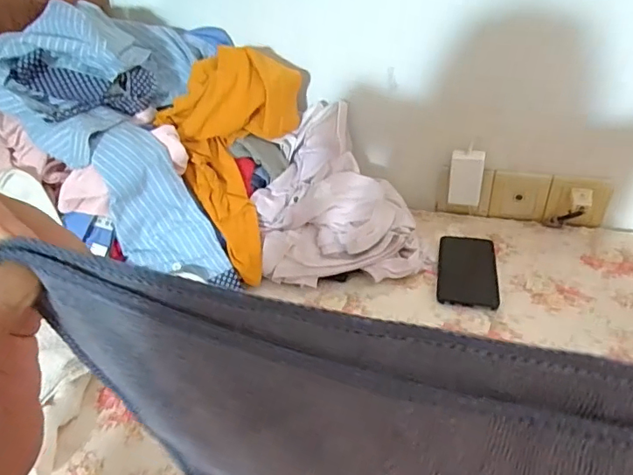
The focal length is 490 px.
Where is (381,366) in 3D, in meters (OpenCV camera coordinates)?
(0.017, 0.035, 0.133)

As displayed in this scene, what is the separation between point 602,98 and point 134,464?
0.787 m

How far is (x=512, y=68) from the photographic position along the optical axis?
2.505 feet

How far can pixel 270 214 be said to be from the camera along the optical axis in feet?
2.373

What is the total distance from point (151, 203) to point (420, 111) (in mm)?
456

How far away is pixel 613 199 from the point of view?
2.597ft

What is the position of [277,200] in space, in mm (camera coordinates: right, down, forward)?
(-60, -56, 739)

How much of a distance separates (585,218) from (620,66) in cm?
23.3

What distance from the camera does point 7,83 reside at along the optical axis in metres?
0.605

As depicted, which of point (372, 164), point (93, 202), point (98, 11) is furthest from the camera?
point (372, 164)

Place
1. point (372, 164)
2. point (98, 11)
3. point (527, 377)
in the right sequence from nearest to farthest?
point (527, 377) → point (98, 11) → point (372, 164)

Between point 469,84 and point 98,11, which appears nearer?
point 98,11

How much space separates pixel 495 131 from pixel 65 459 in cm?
75.0

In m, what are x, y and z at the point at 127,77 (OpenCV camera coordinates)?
(-0.266, -0.224, 0.671)

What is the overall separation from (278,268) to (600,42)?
55.6 centimetres

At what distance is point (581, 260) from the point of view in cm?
73.3

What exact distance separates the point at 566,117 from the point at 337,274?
430mm

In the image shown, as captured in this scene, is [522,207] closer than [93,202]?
No

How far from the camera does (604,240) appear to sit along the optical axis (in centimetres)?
77.5

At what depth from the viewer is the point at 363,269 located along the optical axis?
70.4 centimetres

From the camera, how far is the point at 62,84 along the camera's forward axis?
636mm

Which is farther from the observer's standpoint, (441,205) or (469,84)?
(441,205)

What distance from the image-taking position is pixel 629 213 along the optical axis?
0.790 meters
